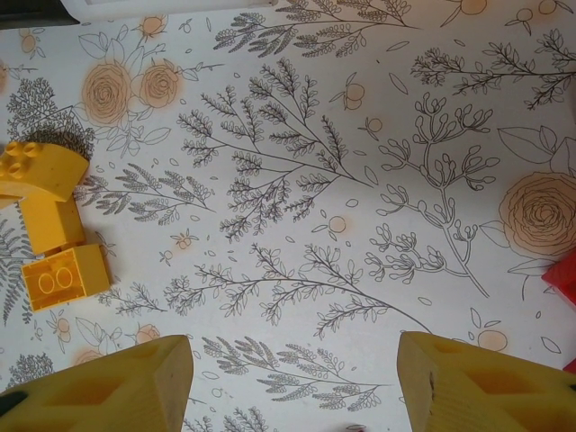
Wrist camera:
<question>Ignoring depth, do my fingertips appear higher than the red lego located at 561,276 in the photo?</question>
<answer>No.</answer>
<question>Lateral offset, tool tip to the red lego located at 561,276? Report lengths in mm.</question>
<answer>113 millimetres to the right.</answer>
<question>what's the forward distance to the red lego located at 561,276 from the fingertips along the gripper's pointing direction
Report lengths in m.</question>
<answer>Close to 0.05 metres.</answer>
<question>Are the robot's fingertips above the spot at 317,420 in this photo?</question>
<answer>Yes.</answer>
